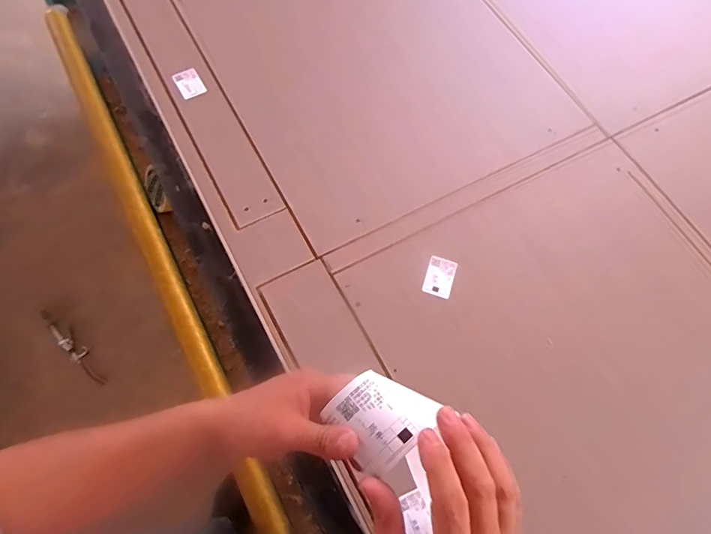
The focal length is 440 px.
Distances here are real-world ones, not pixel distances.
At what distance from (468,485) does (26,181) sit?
2.248 metres

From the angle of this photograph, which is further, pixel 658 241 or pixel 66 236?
pixel 66 236

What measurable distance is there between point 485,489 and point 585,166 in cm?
67.0

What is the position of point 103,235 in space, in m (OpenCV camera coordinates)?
(-0.967, -0.119, 1.699)

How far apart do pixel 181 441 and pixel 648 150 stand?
2.818 feet

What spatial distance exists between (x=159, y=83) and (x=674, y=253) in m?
0.980

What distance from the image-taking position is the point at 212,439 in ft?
1.138

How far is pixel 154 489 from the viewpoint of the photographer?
1.152 ft

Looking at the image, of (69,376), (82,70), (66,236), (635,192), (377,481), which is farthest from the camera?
(66,236)

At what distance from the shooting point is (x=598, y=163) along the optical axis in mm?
775

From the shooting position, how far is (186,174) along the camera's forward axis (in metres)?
0.776

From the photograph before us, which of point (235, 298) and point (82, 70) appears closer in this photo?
point (235, 298)

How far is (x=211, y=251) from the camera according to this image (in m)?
0.710

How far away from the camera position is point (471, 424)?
31.0 cm

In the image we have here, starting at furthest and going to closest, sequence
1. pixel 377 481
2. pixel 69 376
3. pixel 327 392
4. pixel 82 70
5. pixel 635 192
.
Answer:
pixel 69 376 > pixel 82 70 > pixel 635 192 > pixel 327 392 > pixel 377 481

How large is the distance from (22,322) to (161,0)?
125.3 centimetres

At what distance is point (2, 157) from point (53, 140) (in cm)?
21.0

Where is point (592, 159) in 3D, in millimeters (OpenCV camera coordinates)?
(415, -188, 775)

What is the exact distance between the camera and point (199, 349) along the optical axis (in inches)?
25.94

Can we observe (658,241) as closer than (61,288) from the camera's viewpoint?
Yes

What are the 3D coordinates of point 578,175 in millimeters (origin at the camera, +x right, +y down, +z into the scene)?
(390, -159, 774)

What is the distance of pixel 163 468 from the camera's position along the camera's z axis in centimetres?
35.2

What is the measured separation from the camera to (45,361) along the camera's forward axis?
60.41 inches
